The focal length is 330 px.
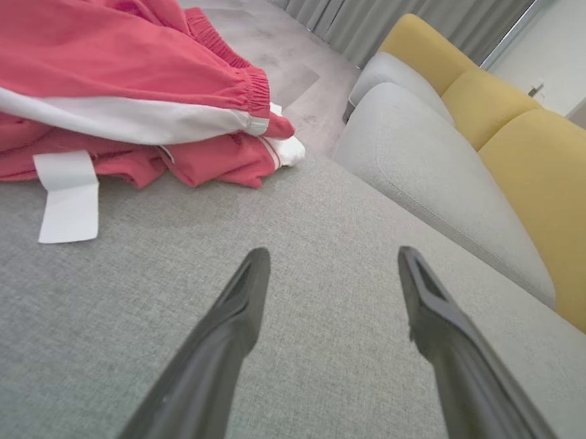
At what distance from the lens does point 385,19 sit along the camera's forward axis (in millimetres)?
3081

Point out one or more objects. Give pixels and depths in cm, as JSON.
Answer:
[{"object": "garment", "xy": [71, 78], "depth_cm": 17.3}]

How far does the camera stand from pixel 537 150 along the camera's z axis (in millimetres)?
1116

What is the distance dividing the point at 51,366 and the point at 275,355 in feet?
0.328

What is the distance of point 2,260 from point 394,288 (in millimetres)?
251

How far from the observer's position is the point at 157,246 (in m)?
0.196

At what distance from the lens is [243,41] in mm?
1871

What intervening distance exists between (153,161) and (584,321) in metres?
0.891

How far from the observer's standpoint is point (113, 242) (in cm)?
18.6

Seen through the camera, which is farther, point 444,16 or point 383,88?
point 444,16

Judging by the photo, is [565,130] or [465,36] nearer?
[565,130]

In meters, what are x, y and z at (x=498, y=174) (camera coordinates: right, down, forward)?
(0.840, -0.188, 1.249)

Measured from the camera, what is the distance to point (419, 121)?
39.05 inches

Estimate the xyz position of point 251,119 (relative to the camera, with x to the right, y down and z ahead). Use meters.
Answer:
(-0.027, -0.066, 0.223)

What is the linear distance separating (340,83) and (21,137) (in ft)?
8.184

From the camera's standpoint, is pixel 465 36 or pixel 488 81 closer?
pixel 488 81

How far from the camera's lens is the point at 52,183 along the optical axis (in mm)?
181

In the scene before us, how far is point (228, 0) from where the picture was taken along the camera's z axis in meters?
2.321
